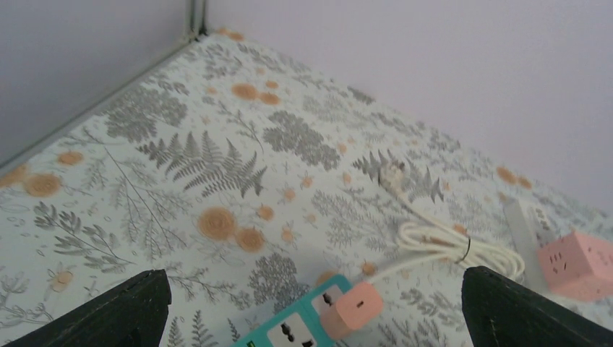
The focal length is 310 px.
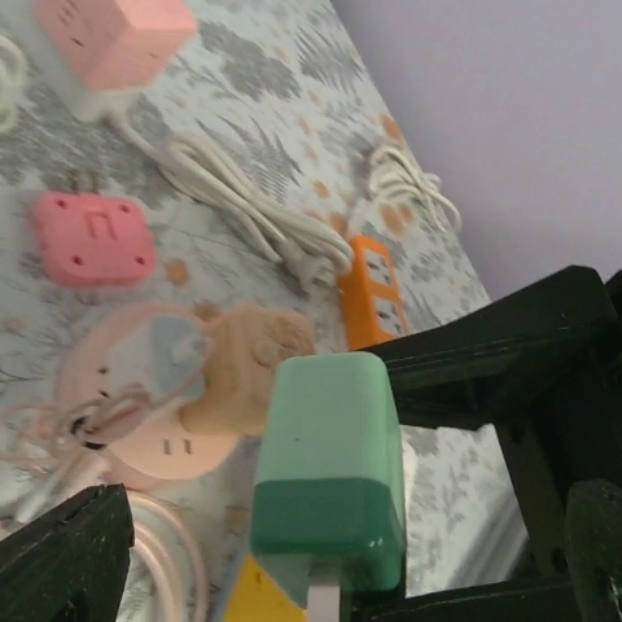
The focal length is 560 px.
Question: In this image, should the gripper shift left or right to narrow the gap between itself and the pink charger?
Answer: Left

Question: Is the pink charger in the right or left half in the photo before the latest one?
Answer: Right

